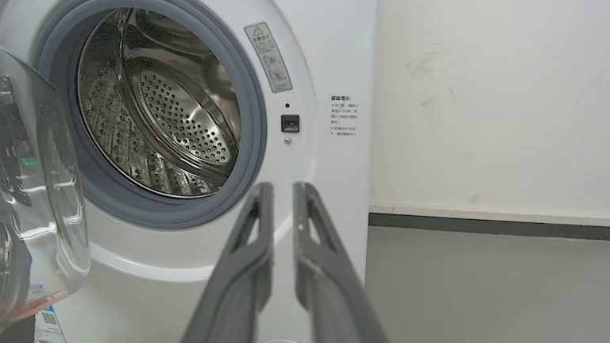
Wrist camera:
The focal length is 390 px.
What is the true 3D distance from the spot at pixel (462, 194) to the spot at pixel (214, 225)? about 30.3 inches
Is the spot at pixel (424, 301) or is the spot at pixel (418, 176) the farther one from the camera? the spot at pixel (418, 176)
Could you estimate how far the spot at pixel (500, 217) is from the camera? about 42.9 inches
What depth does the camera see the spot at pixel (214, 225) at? about 21.8 inches
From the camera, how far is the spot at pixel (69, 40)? about 19.7 inches
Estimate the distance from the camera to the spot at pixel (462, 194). about 42.9 inches
